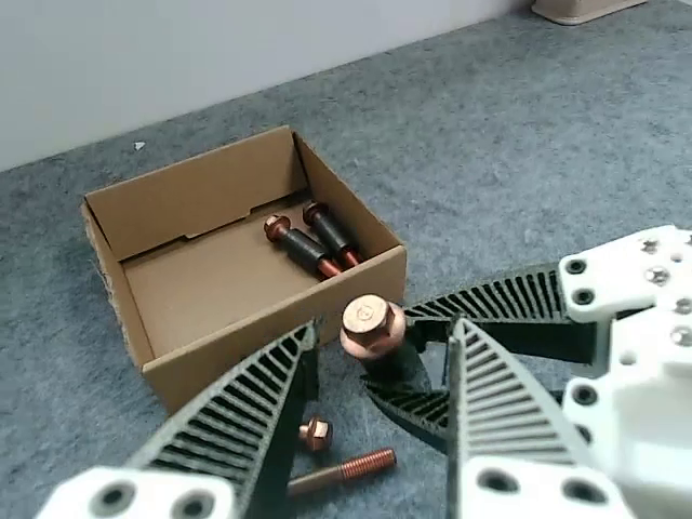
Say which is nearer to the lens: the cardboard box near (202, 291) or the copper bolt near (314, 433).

The copper bolt, by the look of it.

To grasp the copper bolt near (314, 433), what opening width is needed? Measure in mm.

15 millimeters wide.

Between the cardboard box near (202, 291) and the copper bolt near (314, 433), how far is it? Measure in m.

Best guess: 0.132 meters.

